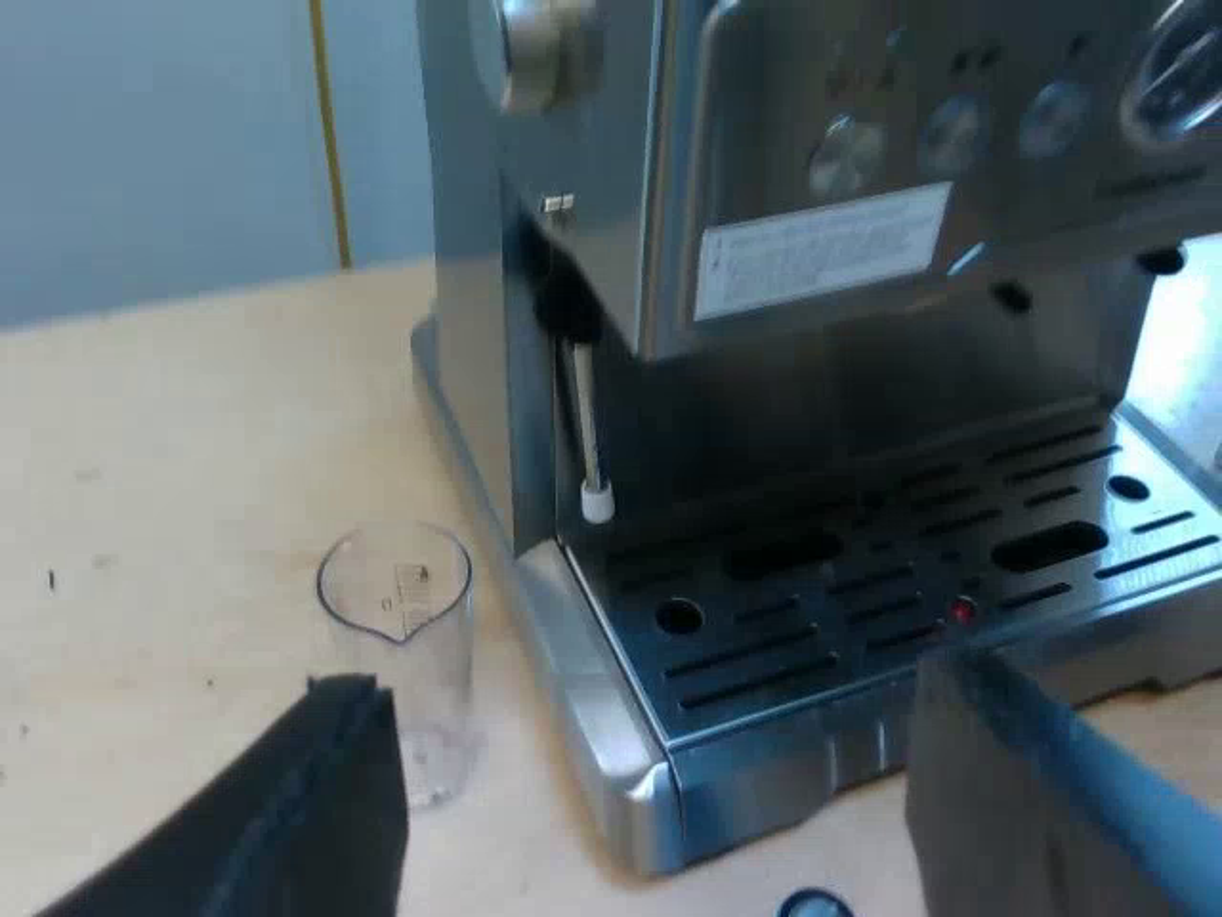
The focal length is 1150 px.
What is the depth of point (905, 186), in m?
0.293
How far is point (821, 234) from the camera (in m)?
0.292
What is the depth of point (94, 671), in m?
0.502
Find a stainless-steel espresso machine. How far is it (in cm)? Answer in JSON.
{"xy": [795, 172], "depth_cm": 27.7}
